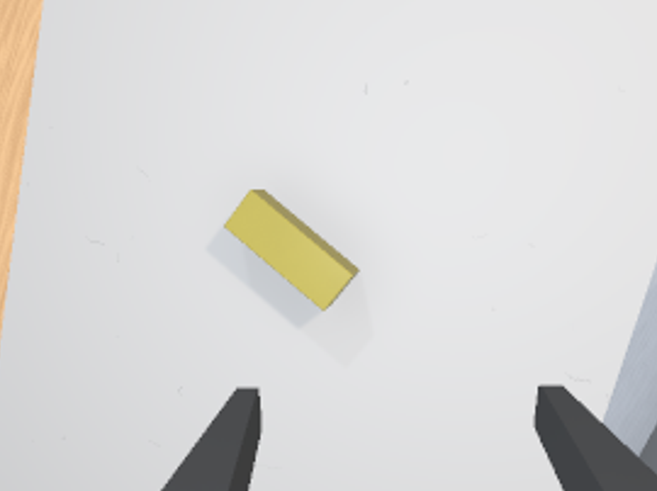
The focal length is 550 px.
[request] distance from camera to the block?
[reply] Estimated at 12.6 in.
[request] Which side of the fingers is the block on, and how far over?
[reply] 1.8 in to the left.
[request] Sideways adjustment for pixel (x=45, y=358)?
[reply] 8.9 in to the left or so.
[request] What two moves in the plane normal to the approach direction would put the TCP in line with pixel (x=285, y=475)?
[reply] Correction is 2.1 in to the left and 7.3 in down.
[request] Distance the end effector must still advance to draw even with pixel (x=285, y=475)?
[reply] Roughly 7.2 in.
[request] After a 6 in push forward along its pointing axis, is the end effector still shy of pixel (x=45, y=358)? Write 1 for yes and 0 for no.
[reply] 1
